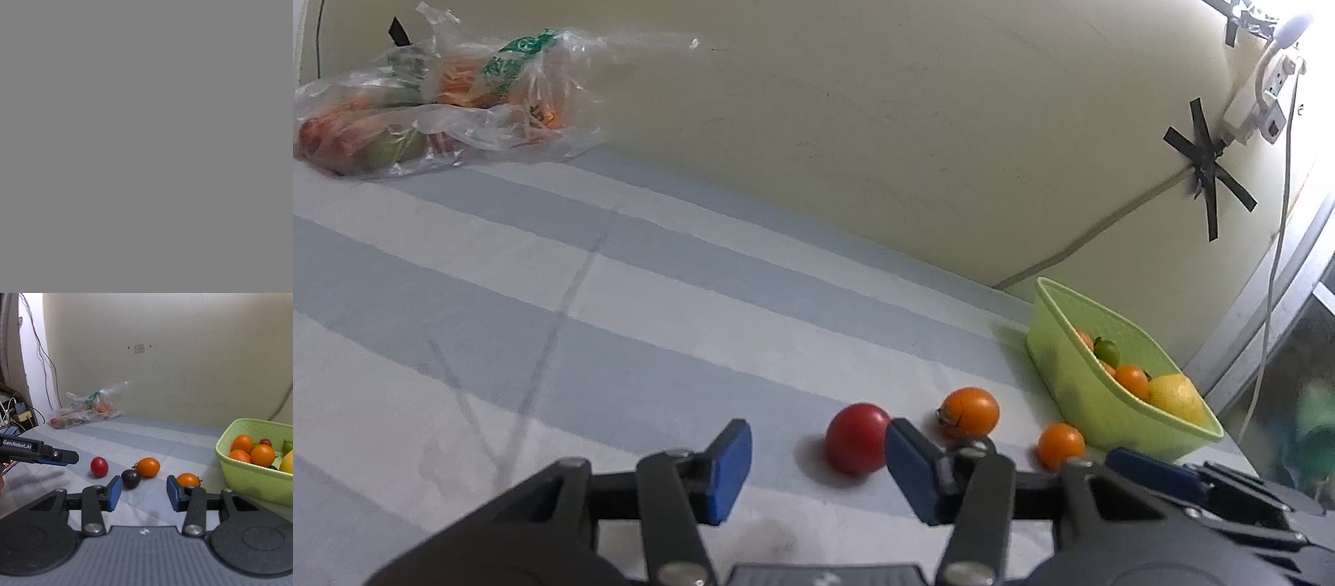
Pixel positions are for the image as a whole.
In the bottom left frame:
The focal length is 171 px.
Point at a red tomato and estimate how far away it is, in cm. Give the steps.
Position in the image: (99, 466)
Endpoints: (94, 457), (104, 477)
Span in pixels = √((104 − 94)² + (477 − 457)²) = 22 px
True span ≈ 3.4 cm
Distance from the camera = focal length × true span ÷ span in pixels = 171 × 3.4 ÷ 22 = 26.4 cm
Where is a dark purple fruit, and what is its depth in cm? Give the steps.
Position in the image: (131, 478)
Endpoints: (126, 469), (136, 487)
Span in pixels = √((136 − 126)² + (487 − 469)²) = 21 px
True span ≈ 2.8 cm
Distance from the camera = focal length × true span ÷ span in pixels = 171 × 2.8 ÷ 21 = 22.8 cm
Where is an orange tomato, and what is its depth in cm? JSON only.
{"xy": [148, 467], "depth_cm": 24.4}
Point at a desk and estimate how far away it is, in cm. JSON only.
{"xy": [169, 439], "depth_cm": 37.1}
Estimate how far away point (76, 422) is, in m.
0.547
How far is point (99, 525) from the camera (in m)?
0.060
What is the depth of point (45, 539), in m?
0.045
